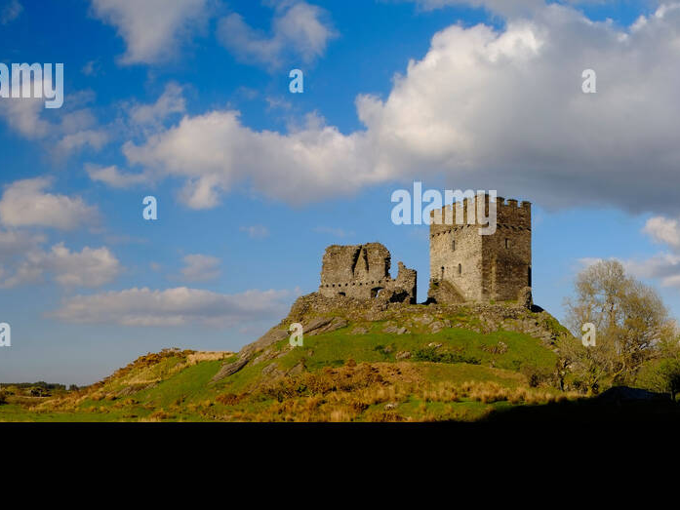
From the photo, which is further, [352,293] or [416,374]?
[352,293]

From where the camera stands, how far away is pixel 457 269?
58.1 meters

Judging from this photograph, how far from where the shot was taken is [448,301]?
55.8 metres

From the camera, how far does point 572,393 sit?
32218mm

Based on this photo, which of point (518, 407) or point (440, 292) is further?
point (440, 292)

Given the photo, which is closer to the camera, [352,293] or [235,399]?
[235,399]

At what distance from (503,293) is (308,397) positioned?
91.0 feet

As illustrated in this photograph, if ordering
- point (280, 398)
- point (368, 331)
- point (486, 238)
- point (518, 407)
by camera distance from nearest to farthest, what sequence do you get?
point (518, 407), point (280, 398), point (368, 331), point (486, 238)

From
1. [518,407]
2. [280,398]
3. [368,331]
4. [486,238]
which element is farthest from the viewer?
[486,238]

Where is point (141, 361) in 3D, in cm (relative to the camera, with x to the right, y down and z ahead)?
(-1652, 905, 5977)

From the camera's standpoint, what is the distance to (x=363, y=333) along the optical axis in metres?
45.5

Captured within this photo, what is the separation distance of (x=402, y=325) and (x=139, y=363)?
82.7ft

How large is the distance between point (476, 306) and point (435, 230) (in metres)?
13.3

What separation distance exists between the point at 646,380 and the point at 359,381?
830 inches

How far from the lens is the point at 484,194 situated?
56.2 metres

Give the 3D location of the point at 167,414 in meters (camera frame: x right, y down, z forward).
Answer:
(-7.50, 7.10, 30.96)

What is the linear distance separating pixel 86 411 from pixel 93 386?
21835 mm

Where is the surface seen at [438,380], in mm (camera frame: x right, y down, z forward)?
(5251, 6697, 34889)

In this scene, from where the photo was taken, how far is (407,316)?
47.9 meters

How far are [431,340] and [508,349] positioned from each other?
5.18m

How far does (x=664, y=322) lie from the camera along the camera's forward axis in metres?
48.5

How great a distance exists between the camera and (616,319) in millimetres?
46813

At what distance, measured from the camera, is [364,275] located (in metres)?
63.0
